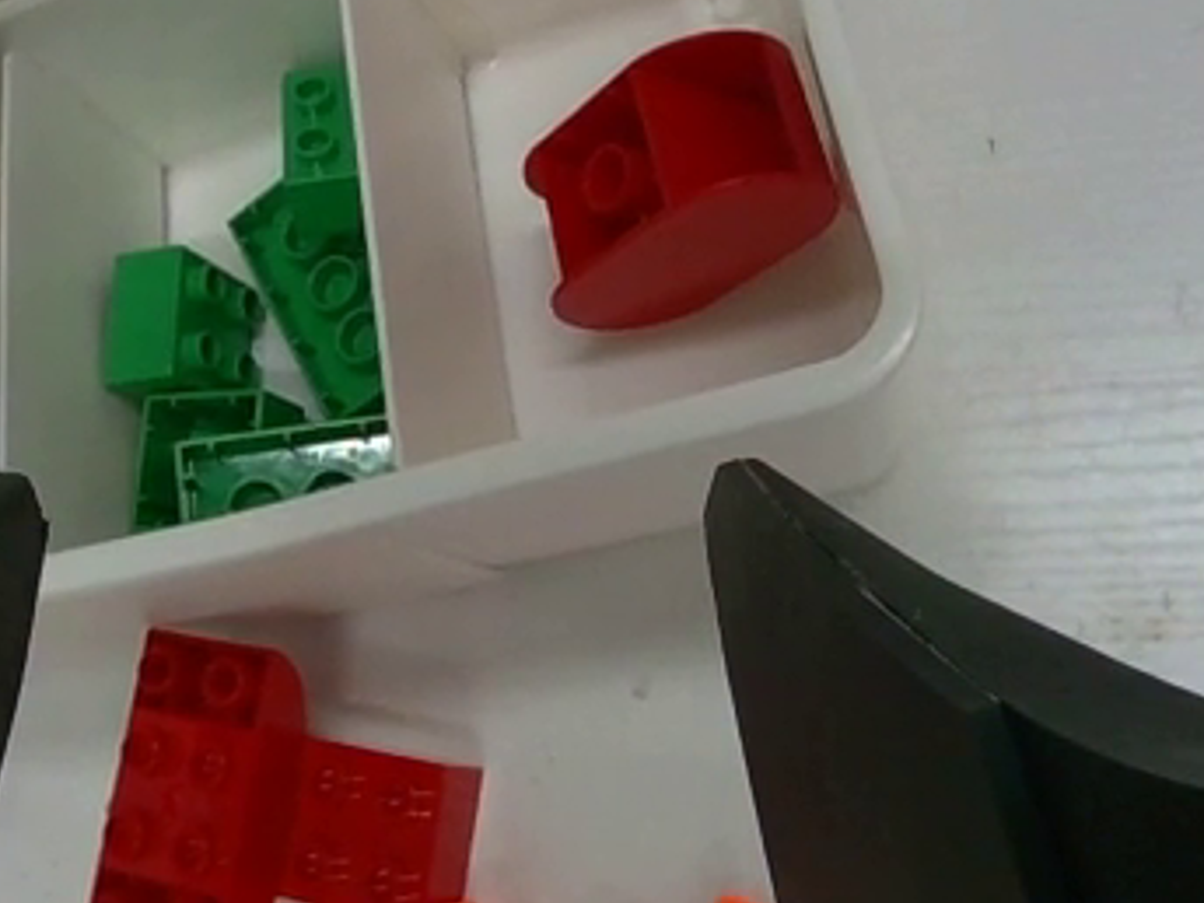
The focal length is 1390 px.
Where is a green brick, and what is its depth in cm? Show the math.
Position in the image: (183, 316)
Edge pixels: (106, 319), (256, 327)
Size in pixels = √((256 - 106)² + (327 - 319)²) = 150 px
Real size ≈ 3.5 cm
Depth = focal length × real size / size in pixels = 1390 × 3.5 / 150 = 32.4 cm
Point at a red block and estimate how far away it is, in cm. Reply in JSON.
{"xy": [687, 176], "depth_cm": 24.1}
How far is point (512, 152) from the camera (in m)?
0.316
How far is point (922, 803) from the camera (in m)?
0.087
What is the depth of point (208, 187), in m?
0.346
